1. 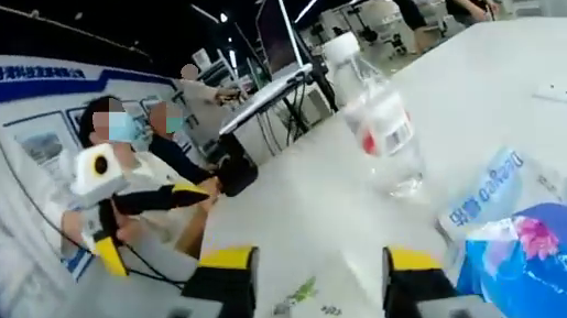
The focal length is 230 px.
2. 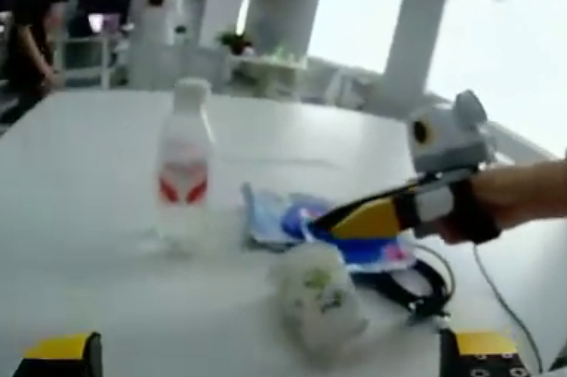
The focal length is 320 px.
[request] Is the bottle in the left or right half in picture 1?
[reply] right
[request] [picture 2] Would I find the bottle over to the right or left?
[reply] left
